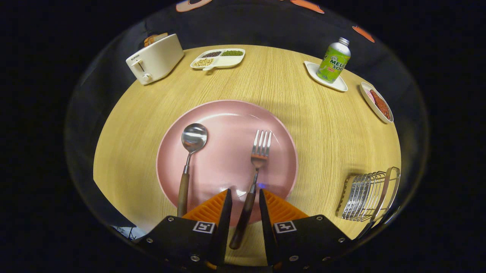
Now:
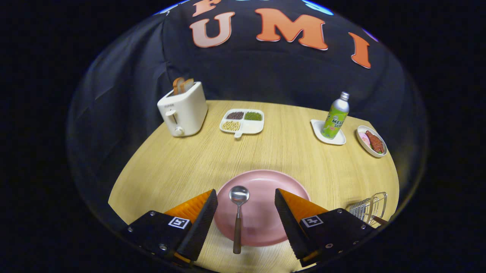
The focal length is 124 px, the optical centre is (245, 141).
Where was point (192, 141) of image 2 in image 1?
[160, 84]
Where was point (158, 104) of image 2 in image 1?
[127, 59]
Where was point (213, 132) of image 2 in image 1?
[183, 72]
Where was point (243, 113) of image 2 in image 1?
[220, 52]
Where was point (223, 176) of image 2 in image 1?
[182, 115]
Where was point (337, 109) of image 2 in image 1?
[336, 50]
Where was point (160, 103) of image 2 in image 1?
[128, 59]
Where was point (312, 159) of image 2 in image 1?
[303, 98]
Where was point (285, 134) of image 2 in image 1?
[269, 69]
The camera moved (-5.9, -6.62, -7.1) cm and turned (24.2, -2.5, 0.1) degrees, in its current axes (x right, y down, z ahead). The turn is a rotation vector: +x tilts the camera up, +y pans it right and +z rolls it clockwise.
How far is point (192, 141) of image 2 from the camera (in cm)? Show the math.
In image 1: (160, 84)
Lens distortion: too large to triangulate
Depth ~ 41.0 cm
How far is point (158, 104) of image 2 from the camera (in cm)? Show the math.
In image 1: (127, 59)
Lens distortion: too large to triangulate
Depth ~ 29.8 cm
